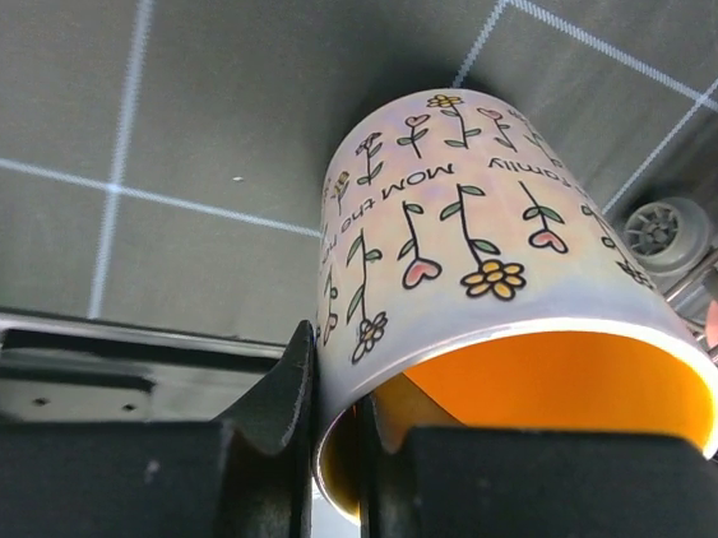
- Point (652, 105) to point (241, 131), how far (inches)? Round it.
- 6 in
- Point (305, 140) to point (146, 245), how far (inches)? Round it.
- 3 in
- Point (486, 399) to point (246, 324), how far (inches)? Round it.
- 5 in
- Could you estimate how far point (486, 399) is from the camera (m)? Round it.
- 0.16 m
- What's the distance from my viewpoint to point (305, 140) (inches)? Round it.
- 7 in
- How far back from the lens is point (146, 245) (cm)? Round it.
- 20 cm
